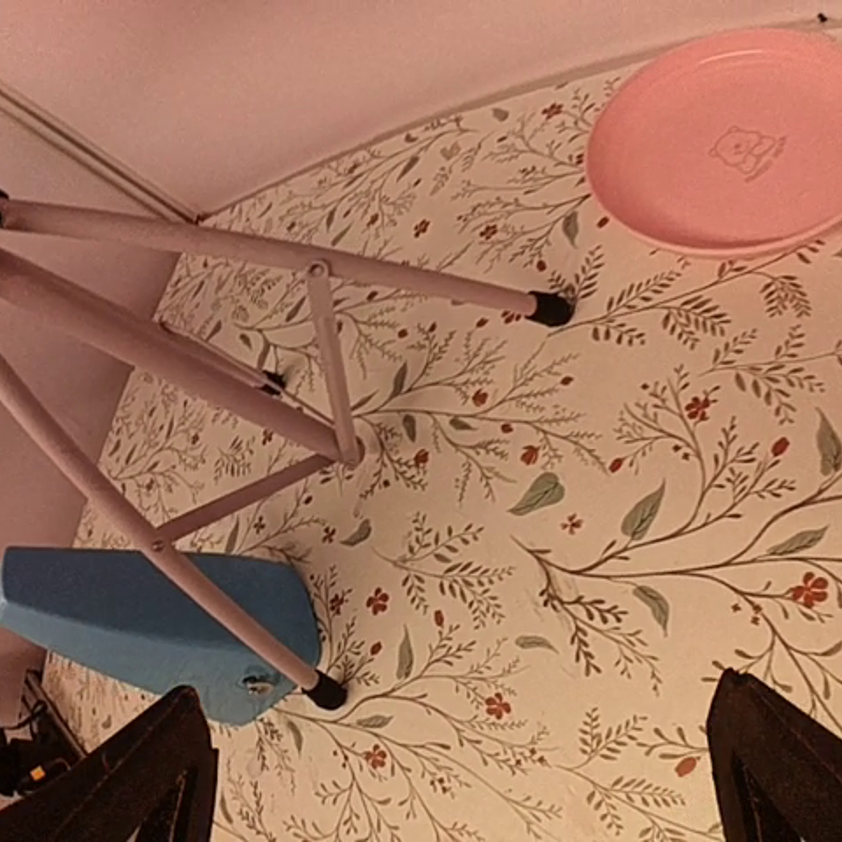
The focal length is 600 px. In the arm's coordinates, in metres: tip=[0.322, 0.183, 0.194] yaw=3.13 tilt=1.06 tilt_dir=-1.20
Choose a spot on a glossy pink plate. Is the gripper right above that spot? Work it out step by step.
Glossy pink plate: at (751, 139)
Spot straight below the gripper: (700, 698)
Offset right in the image ≈ 0.107 m
Offset up in the image ≈ 0.297 m
Image right, in the arm's axes = (cos(yaw), sin(yaw)) = (cos(3.13), sin(3.13)) = (-1.000, 0.012)
Image up, in the arm's axes = (-sin(yaw), cos(yaw)) = (-0.012, -1.000)
Move = offset right · image right + offset up · image up = 0.107 · (-1.000, 0.012) + 0.297 · (-0.012, -1.000) = (-0.111, -0.296) m
New position = tip + move = (0.322, 0.183) + (-0.111, -0.296) = (0.211, -0.113) m
Distance to move = √((-0.111)² + (-0.296)²) = 0.316 m
Lined up (within 0.02 m)? 0.316 ≥ 0.02, so no
